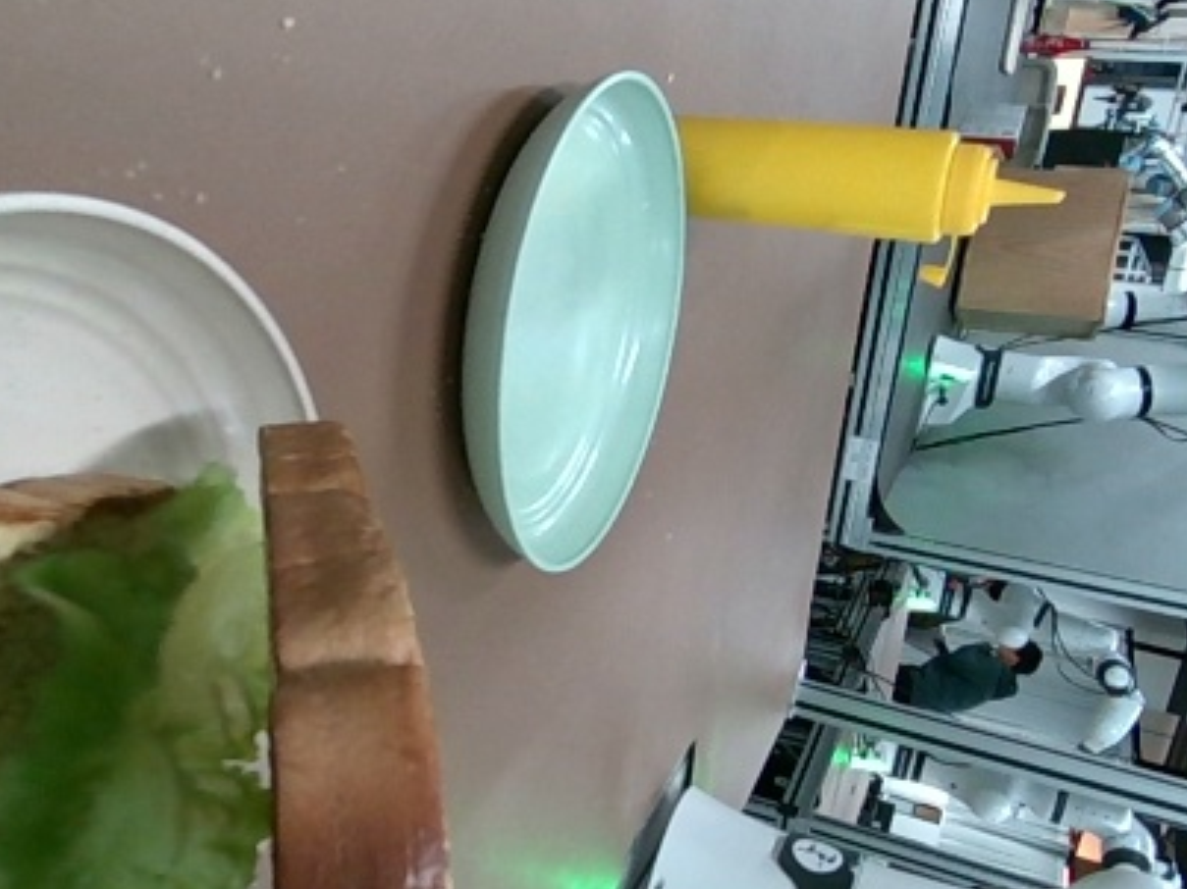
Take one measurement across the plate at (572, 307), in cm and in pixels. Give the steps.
True size ≈ 19.1 cm
Opposite edges: (528, 557), (616, 74)
Apparent size = √((616 − 528)² + (557 − 74)²) = 491 px
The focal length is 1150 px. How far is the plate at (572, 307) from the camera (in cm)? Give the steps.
Distance from the camera = focal length × true size ÷ apparent size = 1150 × 19.1 ÷ 491 = 44.7 cm
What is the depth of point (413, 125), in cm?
35.2
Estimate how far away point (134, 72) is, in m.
0.245
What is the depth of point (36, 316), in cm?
22.5
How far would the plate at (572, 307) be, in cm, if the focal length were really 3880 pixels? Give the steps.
Distance from the camera = focal length × true size ÷ apparent size = 3880 × 19.1 ÷ 491 = 150.9 cm
